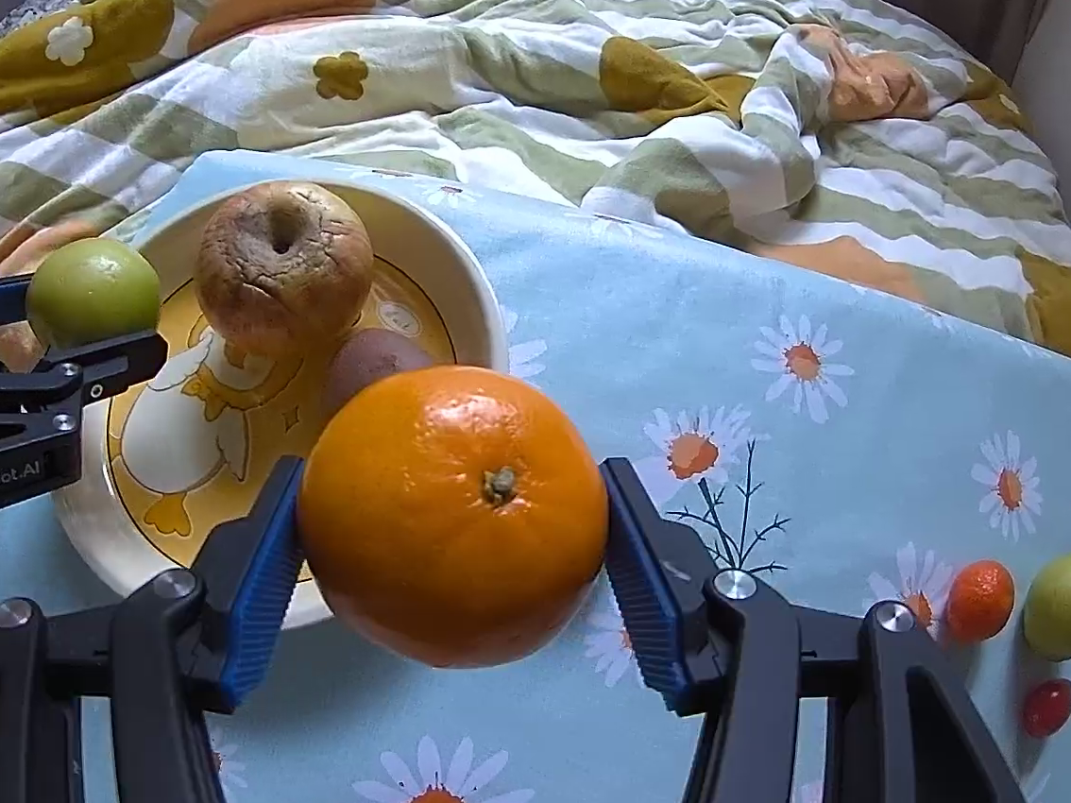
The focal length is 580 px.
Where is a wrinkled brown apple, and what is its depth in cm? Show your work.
Position in the image: (282, 256)
Endpoints: (195, 268), (372, 268)
Apparent span = 372 - 195 = 177 px
Physical span ≈ 6.7 cm
Depth = focal length · physical span / apparent span = 580 · 6.7 / 177 = 22.0 cm
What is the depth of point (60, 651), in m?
0.060
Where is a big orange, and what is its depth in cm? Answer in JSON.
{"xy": [450, 512], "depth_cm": 8.6}
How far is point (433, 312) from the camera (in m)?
0.250
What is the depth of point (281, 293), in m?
0.199
